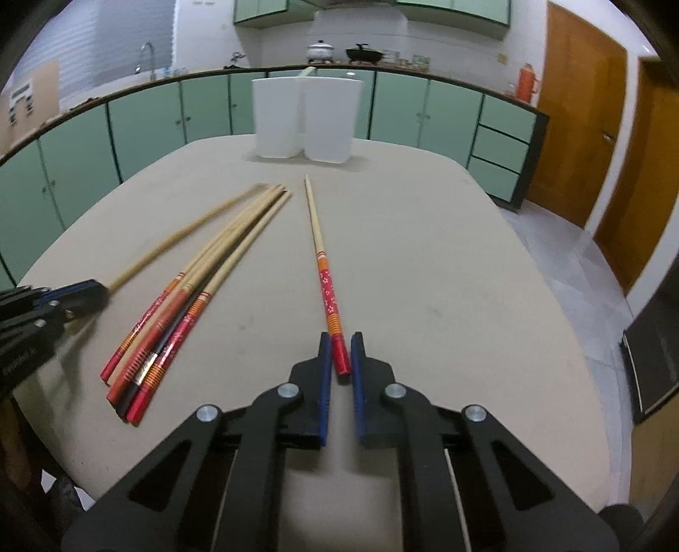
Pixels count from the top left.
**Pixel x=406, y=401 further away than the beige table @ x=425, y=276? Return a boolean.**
false

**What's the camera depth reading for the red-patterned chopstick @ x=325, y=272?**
Close to 6.5 in.

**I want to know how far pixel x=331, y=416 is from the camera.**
It's roughly 4.0 in from the lens.

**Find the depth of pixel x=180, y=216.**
Close to 8.5 in.

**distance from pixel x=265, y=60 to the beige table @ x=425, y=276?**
It's about 119.7 in.

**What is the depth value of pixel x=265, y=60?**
The camera is 76.9 in from pixel x=265, y=60.

